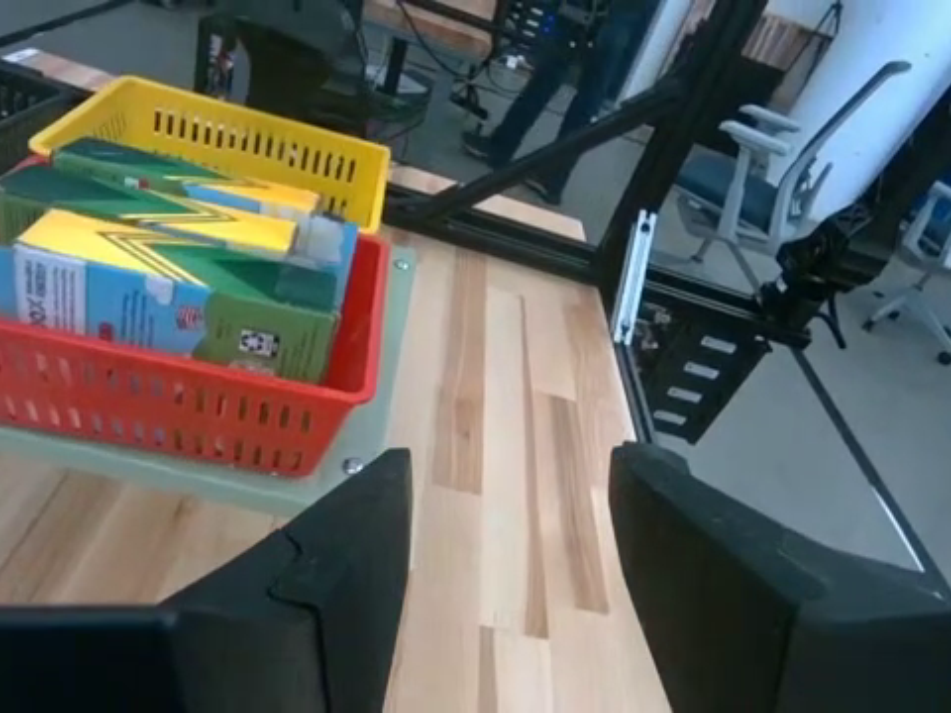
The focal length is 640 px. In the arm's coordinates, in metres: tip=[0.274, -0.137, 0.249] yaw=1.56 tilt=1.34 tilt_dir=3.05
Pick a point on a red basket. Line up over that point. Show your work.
Red basket: at (30, 377)
Spot straight below the gripper: below the image
Gap right in the image ≈ -0.131 m
Gap up in the image ≈ 0.091 m
Image right, in the arm's axes = (cos(yaw), sin(yaw)) = (cos(1.56), sin(1.56)) = (0.011, 1.000)
Image up, in the arm's axes = (-sin(yaw), cos(yaw)) = (-1.000, 0.011)
Move = gap right * image right + gap up * image up = -0.131 * (0.011, 1.000) + 0.091 * (-1.000, 0.011) = (-0.092, -0.130) m
New position = tip + move = (0.274, -0.137) + (-0.092, -0.130) = (0.182, -0.267) m
Length of the move = sqrt((-0.092)^2 + (-0.130)^2) = 0.159 m
Lined up already (within 0.02 m)? 0.159 >= 0.02, so no
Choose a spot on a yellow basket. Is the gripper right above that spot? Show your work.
Yellow basket: at (145, 115)
Spot straight below the gripper: below the image
Gap right in the image ≈ -0.178 m
Gap up in the image ≈ 0.298 m
Image right, in the arm's axes = (cos(yaw), sin(yaw)) = (cos(1.56), sin(1.56)) = (0.011, 1.000)
Image up, in the arm's axes = (-sin(yaw), cos(yaw)) = (-1.000, 0.011)
Move = gap right * image right + gap up * image up = -0.178 * (0.011, 1.000) + 0.298 * (-1.000, 0.011) = (-0.300, -0.175) m
New position = tip + move = (0.274, -0.137) + (-0.300, -0.175) = (-0.026, -0.312) m
Length of the move = sqrt((-0.300)^2 + (-0.175)^2) = 0.347 m
Lined up (within 0.02 m)? 0.347 >= 0.02, so no
